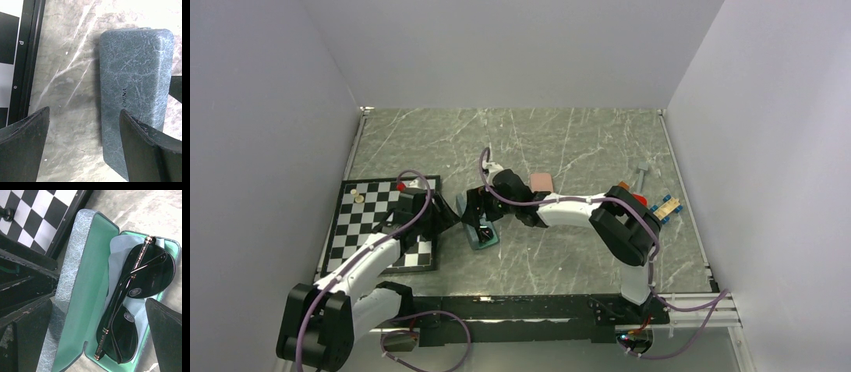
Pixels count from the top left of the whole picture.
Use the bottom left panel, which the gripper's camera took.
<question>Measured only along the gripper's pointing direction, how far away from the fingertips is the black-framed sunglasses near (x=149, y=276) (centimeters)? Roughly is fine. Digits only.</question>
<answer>3</answer>
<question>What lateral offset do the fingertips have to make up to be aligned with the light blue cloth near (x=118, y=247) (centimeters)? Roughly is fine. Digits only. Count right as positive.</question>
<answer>2</answer>
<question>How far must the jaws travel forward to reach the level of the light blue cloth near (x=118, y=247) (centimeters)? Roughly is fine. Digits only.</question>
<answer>5</answer>
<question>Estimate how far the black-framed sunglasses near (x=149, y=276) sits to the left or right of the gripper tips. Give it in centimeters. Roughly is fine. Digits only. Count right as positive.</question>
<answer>5</answer>
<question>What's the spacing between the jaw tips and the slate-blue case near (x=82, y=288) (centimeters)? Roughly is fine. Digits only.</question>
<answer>2</answer>
